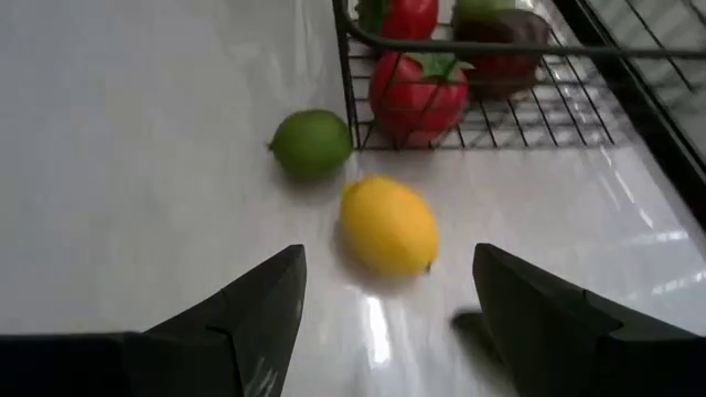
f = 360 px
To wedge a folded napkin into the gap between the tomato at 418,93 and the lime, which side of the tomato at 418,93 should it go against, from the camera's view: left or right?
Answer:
Left.
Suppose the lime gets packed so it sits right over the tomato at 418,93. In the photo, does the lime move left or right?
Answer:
Right.
